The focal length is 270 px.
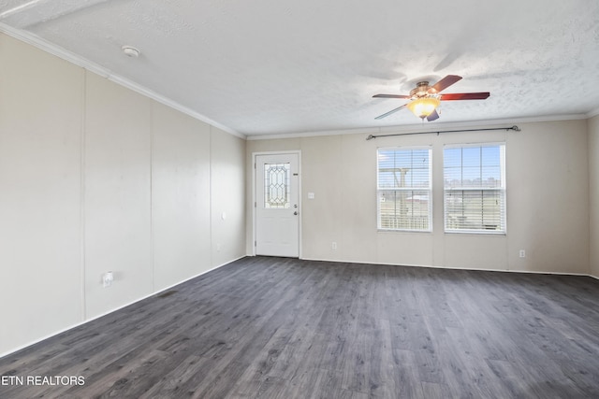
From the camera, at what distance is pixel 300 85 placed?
3.25m

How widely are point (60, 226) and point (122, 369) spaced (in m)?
1.45

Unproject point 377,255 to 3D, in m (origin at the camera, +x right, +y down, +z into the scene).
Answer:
(1.51, 1.09, 5.17)

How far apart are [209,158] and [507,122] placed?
5188mm

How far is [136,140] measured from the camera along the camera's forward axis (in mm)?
3268

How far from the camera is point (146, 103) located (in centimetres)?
341

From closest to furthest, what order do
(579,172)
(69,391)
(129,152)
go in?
(69,391), (129,152), (579,172)

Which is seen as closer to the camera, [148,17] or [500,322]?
[148,17]

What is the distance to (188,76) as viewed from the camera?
3.00m

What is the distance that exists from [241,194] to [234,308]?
3.01 m

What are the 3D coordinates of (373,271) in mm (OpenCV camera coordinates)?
(1304, 1263, 4684)

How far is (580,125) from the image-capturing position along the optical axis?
172 inches

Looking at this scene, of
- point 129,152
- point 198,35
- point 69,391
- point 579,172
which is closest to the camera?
point 69,391

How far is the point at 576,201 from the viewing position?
14.3 ft

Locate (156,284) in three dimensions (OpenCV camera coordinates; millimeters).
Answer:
(-1905, 1137, 3568)

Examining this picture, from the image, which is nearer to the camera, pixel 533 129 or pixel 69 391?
pixel 69 391

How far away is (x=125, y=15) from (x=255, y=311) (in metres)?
2.94

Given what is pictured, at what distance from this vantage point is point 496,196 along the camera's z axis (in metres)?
4.66

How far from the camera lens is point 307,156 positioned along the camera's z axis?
555 centimetres

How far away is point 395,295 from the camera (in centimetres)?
350

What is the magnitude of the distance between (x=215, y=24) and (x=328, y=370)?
278 centimetres

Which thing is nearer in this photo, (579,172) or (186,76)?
(186,76)

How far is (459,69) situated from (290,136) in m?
3.37
